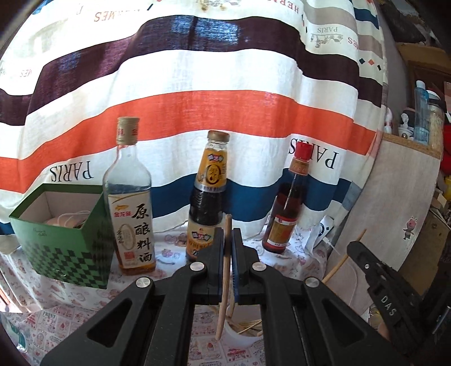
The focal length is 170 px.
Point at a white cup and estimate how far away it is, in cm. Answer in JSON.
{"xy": [241, 336], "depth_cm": 21.4}
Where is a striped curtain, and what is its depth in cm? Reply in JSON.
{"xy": [196, 106], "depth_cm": 23.7}
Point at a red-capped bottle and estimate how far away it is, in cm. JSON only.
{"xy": [287, 207], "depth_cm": 34.8}
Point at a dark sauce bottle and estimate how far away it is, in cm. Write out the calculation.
Pixel: (207, 194)
Edges: (191, 195), (223, 198)
Size in pixels = sqrt((223 - 191)^2 + (198 - 195)^2) = 32 px
True size: about 5.1 cm
Depth = focal length * true size / size in pixels = 170 * 5.1 / 32 = 27.1 cm
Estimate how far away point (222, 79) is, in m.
0.222
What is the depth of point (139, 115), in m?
0.207
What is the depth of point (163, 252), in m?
0.324
